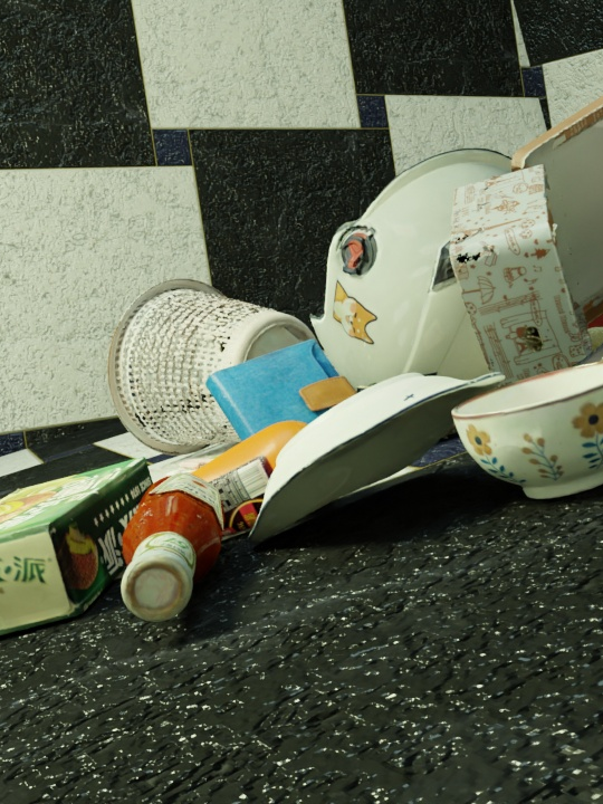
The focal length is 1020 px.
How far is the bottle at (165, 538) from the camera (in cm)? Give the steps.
Edge pixels: (206, 481), (133, 615)
Actual size: about 8.9 cm
Size in pixels = sqrt((206 - 133)^2 + (615 - 481)^2) = 153 px
Depth = focal length * actual size / size in pixels = 1020 * 8.9 / 153 = 59.3 cm
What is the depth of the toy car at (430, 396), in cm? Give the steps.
Edge pixels: (357, 387), (454, 392)
Actual size: about 8.3 cm
Size in pixels = sqrt((454 - 357)^2 + (392 - 387)^2) = 97 px
Depth = focal length * actual size / size in pixels = 1020 * 8.3 / 97 = 87.3 cm
